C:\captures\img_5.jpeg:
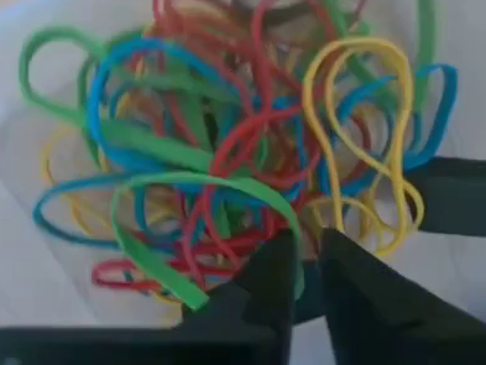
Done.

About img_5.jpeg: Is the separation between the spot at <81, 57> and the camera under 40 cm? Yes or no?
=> yes
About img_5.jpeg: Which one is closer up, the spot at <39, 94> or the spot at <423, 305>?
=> Looks like the spot at <423, 305>.
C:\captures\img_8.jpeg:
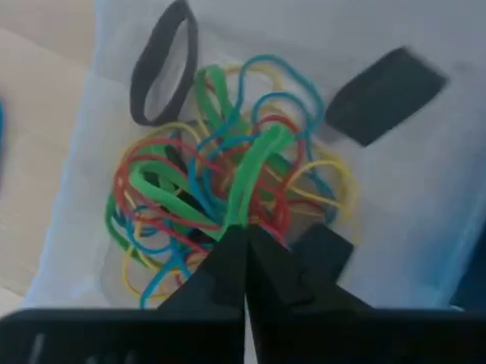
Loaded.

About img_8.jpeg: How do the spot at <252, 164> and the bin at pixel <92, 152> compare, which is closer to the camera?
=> Should be the spot at <252, 164>.
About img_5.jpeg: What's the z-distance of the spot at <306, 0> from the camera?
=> It's about 15 cm away.
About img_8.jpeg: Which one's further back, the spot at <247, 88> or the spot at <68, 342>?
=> I'd go with the spot at <247, 88>.
